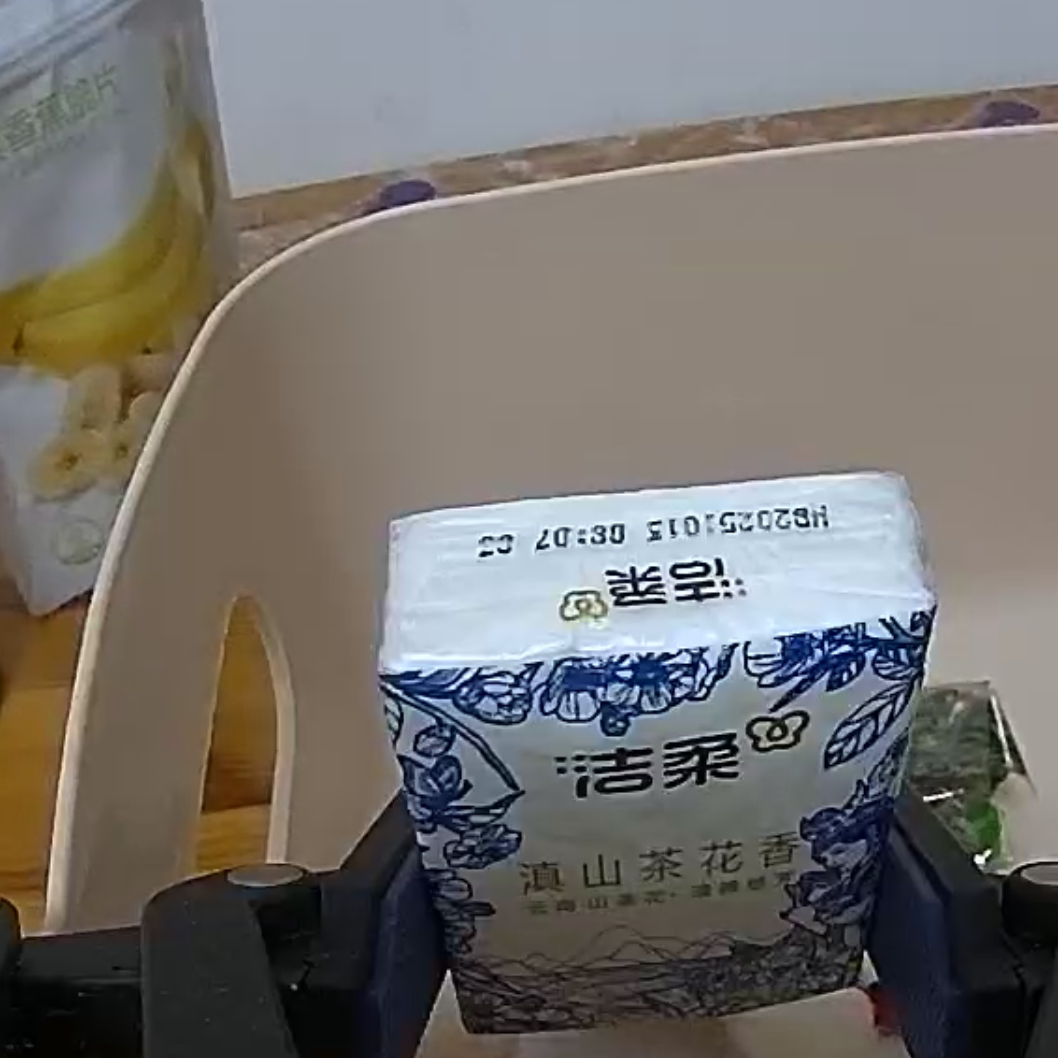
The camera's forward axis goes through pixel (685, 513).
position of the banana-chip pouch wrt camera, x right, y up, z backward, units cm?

-14.3, 5.8, -31.5

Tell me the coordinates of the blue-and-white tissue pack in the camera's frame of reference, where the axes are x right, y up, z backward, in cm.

0.0, -2.0, -11.3

